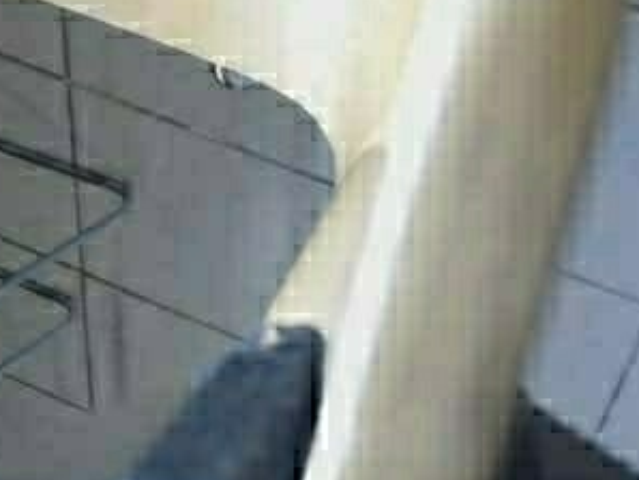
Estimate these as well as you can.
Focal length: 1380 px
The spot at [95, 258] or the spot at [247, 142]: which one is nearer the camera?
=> The spot at [247, 142].
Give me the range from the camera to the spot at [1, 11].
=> 1.19 m.
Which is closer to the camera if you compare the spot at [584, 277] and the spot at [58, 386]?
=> The spot at [584, 277].
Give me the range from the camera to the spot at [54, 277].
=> 1.43 m.
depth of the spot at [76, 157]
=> 1.29 m.
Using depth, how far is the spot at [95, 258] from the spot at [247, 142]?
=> 0.28 m.
